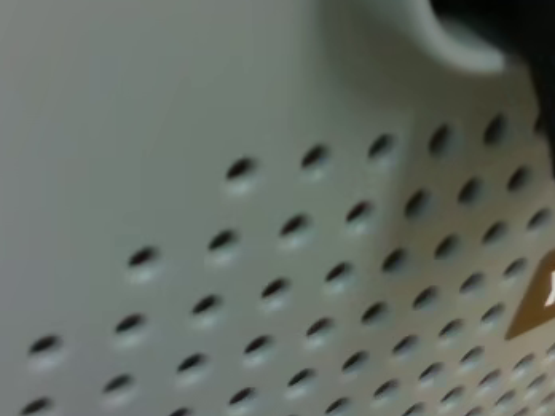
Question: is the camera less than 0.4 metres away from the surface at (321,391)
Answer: yes

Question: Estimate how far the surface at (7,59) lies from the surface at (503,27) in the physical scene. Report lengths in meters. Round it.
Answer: around 0.05 metres

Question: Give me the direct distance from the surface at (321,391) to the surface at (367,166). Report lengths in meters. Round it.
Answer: around 0.04 metres

